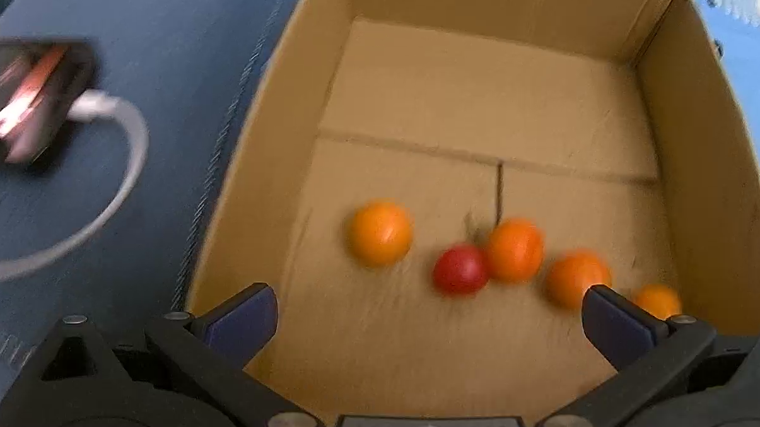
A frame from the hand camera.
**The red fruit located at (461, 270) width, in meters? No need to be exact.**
Around 0.03 m.

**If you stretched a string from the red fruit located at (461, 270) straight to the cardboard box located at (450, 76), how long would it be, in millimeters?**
Around 175 mm.

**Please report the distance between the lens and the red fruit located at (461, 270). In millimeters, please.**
Around 265 mm.

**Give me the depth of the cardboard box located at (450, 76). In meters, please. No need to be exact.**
Around 0.38 m.

